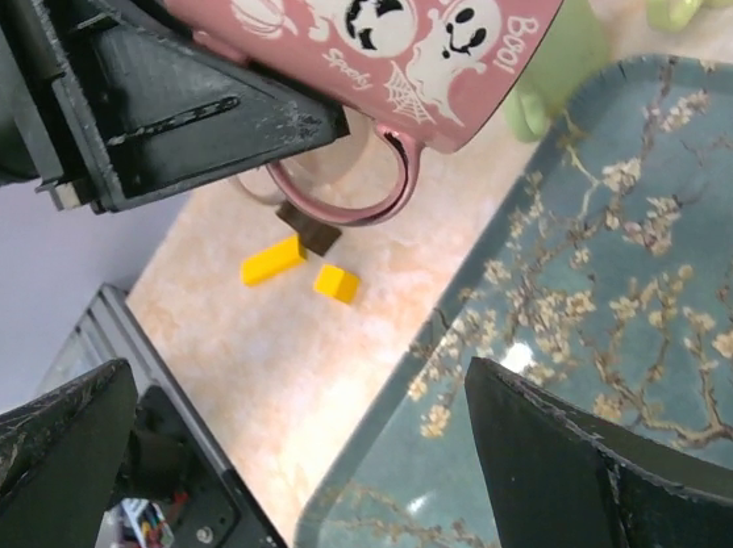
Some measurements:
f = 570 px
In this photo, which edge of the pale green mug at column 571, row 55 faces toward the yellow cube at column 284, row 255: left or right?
left

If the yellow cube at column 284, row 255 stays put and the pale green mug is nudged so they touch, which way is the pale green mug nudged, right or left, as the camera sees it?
left

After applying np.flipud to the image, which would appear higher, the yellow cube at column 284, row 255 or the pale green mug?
the yellow cube

